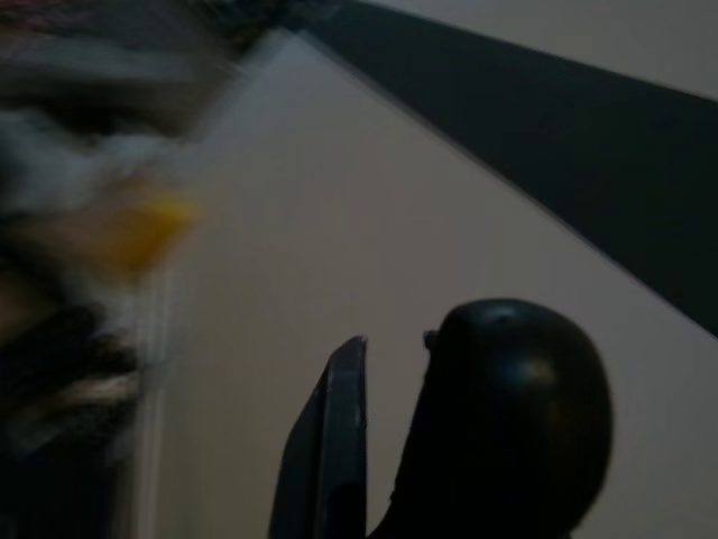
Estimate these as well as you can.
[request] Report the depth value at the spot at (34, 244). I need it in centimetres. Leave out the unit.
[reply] 19.4
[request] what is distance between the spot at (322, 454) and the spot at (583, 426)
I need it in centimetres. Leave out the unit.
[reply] 4.3
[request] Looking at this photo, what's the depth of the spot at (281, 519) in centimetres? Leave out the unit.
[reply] 7.1
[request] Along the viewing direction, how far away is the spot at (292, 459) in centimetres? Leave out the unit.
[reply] 8.0
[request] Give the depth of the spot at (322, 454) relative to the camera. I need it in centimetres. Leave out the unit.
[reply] 7.7
